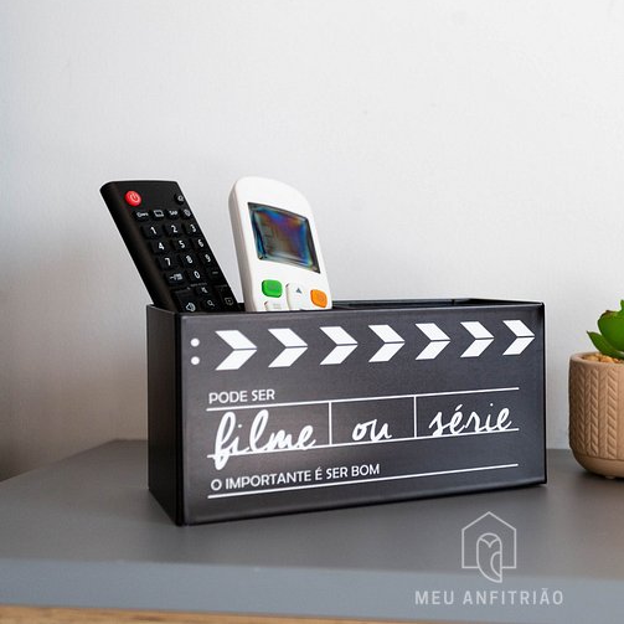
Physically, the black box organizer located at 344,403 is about 24.0 centimeters in length.
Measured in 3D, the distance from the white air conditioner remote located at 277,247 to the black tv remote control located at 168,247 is 7.0 centimeters.
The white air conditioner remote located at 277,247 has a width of 5.3 centimeters.
